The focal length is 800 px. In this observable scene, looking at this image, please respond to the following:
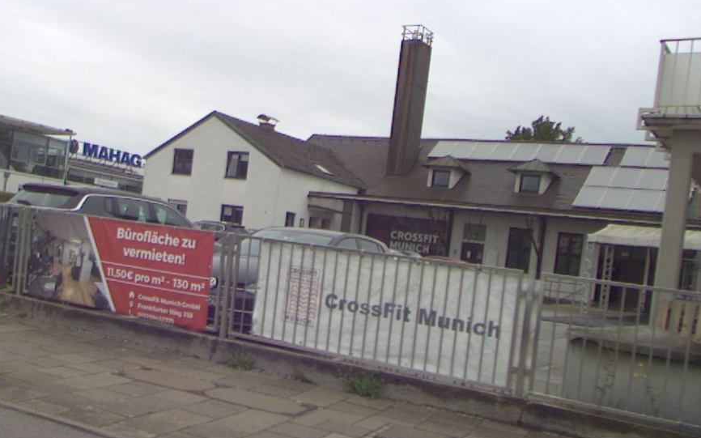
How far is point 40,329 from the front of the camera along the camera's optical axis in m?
8.32

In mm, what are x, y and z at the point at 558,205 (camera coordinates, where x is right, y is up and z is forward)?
(10394, 628, 43387)

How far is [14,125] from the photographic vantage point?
5348 cm

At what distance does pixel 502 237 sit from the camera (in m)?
45.1

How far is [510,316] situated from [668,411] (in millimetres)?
1299

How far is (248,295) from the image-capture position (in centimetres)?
763

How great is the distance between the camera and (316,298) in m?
7.45

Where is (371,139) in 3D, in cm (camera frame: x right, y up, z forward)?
(121, 513, 5507)

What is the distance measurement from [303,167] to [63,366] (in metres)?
36.9

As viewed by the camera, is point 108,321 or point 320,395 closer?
point 320,395

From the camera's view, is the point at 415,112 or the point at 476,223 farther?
the point at 415,112

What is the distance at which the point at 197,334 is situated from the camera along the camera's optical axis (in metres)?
7.84

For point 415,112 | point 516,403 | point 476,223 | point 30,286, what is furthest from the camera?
point 415,112

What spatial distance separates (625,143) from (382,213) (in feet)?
45.2

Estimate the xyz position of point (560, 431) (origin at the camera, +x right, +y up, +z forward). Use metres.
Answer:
(1.59, -1.58, 6.47)

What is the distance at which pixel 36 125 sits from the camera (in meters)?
54.5

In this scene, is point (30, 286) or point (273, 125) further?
point (273, 125)

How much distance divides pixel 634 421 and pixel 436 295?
176cm

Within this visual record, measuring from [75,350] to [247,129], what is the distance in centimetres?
3739

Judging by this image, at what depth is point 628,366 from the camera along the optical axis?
670cm

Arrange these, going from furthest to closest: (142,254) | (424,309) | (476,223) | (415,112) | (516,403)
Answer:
1. (415,112)
2. (476,223)
3. (142,254)
4. (424,309)
5. (516,403)

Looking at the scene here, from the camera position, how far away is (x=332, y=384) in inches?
284

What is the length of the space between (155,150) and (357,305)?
128 feet
